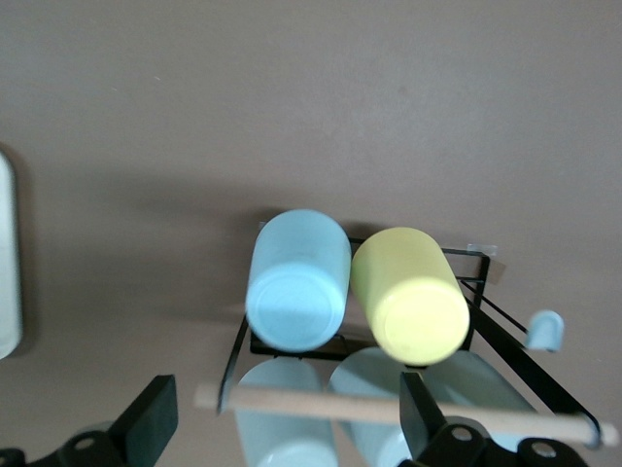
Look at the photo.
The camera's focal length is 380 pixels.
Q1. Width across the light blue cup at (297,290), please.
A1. I'd put it at 6.0 centimetres.

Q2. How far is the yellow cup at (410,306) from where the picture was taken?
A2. That's 21.8 centimetres.

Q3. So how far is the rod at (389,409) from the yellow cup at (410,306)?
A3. Around 5.8 centimetres.

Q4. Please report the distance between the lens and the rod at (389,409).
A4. 20.8 centimetres or so.

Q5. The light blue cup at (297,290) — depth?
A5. Somewhere near 21.2 centimetres.

